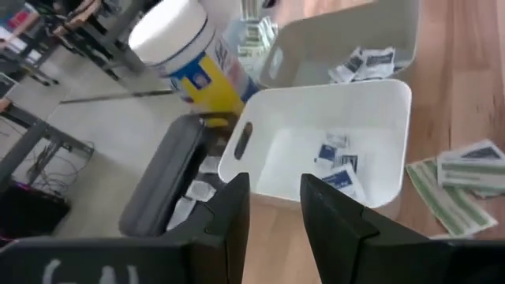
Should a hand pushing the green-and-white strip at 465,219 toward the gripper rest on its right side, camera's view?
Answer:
yes
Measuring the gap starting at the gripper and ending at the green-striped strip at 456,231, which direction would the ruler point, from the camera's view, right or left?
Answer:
right
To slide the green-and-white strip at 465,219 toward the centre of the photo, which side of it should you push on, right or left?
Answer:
right
